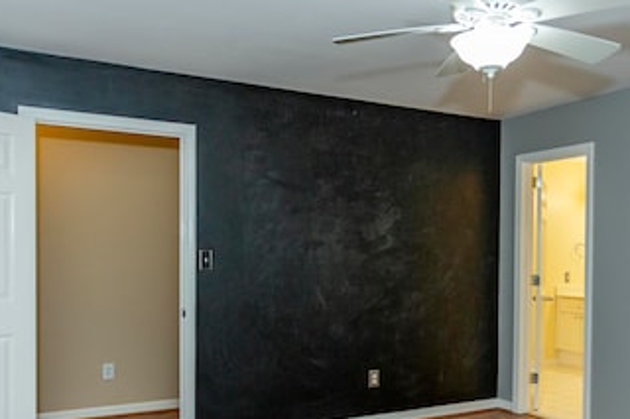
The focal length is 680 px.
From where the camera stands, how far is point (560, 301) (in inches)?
293

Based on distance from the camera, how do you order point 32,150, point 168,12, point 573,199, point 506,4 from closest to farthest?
point 506,4, point 168,12, point 32,150, point 573,199

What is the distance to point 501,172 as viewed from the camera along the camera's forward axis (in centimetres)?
557

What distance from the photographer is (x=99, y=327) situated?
17.9ft

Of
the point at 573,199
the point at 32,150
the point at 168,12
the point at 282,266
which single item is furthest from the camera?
the point at 573,199

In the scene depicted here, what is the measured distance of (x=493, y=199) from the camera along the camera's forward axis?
553 cm

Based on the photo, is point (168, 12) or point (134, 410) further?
point (134, 410)

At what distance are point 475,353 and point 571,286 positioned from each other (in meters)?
2.65

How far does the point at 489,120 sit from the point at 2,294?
12.3ft

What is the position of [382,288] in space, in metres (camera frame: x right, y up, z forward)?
(0.51, -0.59, 5.05)

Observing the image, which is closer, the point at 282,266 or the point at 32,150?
the point at 32,150

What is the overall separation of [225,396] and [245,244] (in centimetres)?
101

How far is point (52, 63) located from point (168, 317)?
230 centimetres

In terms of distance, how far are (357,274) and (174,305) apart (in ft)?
5.51

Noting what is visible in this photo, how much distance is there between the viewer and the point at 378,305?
503 cm

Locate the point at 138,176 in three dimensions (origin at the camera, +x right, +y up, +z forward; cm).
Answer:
(-139, 25, 566)

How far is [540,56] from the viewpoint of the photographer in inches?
149

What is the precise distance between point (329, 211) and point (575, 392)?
9.87ft

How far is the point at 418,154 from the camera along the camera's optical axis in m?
5.26

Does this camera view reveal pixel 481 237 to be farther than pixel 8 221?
Yes

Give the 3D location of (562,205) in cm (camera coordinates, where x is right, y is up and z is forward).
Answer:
(277, 4, 747)

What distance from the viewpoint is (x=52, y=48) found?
4.04 meters

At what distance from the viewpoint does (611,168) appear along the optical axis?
4.56 m
